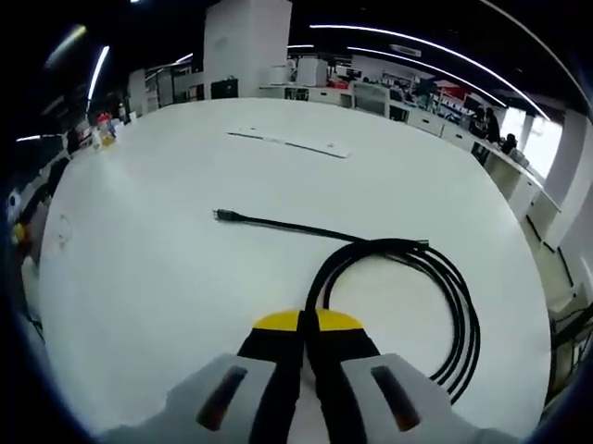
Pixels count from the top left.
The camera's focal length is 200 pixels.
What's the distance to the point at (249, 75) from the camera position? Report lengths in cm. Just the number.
214.2
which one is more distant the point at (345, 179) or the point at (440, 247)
point at (345, 179)
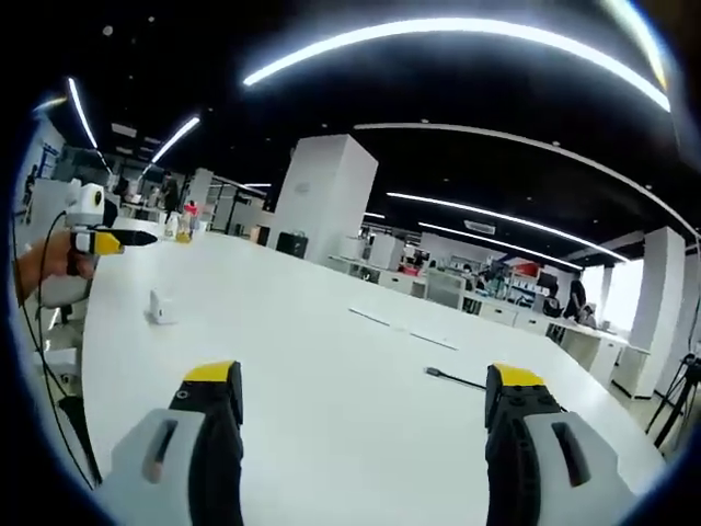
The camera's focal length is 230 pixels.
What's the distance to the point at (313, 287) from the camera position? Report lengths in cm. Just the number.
75.7
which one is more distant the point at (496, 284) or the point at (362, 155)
point at (496, 284)
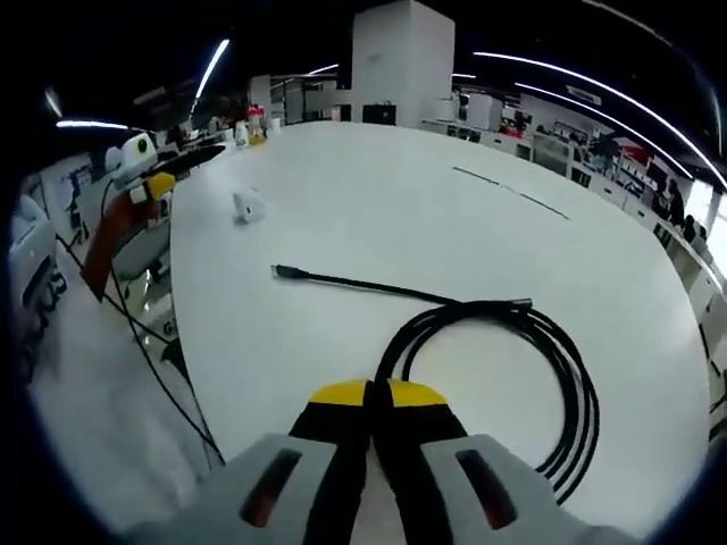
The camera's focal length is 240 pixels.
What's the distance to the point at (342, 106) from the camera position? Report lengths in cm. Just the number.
311.6
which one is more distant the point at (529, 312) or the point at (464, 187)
point at (464, 187)
